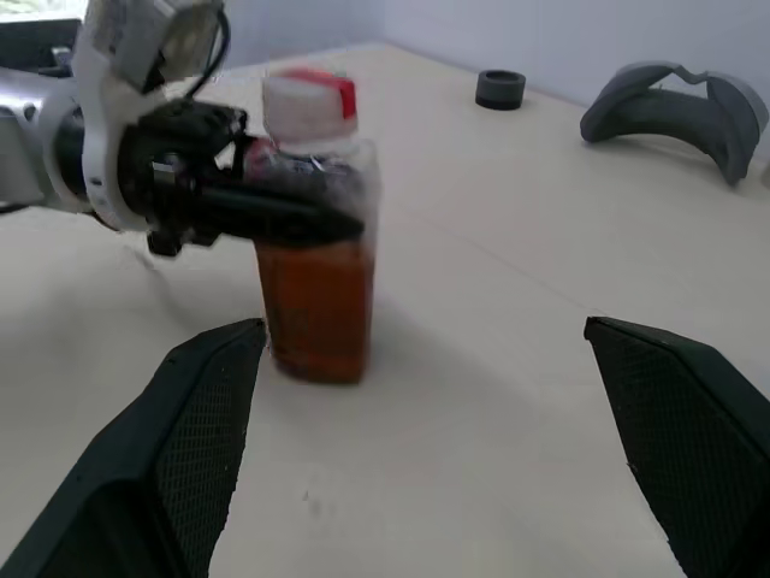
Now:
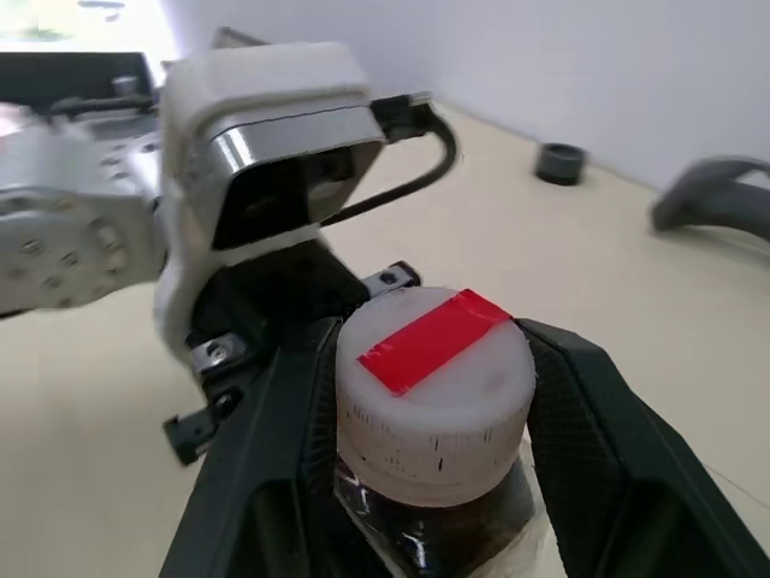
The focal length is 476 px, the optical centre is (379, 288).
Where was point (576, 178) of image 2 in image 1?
[519, 104]
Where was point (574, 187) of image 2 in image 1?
[514, 111]
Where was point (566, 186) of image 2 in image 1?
[506, 110]
